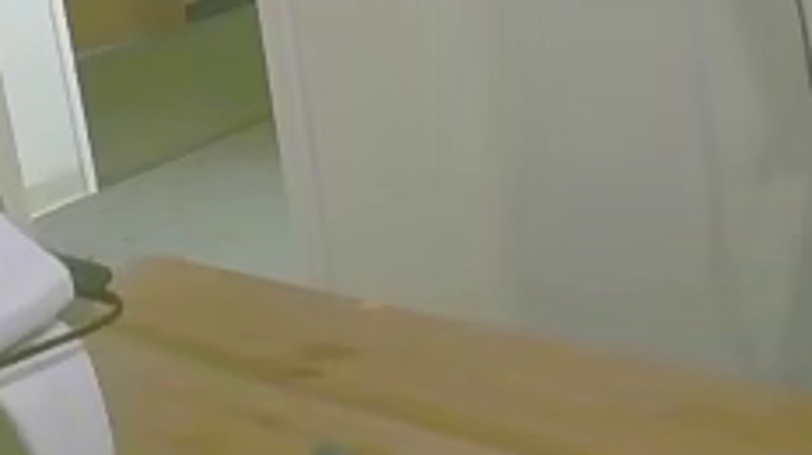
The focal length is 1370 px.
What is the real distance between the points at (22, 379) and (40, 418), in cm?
1.9
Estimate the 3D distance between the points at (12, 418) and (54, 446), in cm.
2.4
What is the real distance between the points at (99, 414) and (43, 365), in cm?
3.8
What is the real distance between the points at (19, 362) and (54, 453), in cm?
4.3
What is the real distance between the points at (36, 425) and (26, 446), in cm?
1.1
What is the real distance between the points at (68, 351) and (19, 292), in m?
0.035
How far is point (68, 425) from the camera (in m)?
0.597
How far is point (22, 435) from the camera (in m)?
0.585
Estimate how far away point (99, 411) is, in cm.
61.0
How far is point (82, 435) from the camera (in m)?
0.603
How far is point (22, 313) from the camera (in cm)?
58.5
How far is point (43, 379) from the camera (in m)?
0.590
